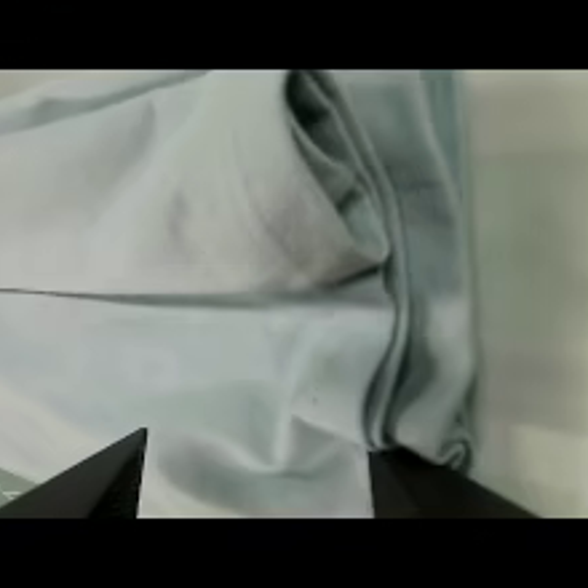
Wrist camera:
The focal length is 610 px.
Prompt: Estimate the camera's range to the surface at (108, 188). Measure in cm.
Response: 18.6 cm

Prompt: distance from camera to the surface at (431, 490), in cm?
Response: 14.9 cm

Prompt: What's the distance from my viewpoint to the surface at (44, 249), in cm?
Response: 21.4 cm

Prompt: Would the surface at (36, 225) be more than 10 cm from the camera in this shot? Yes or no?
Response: yes

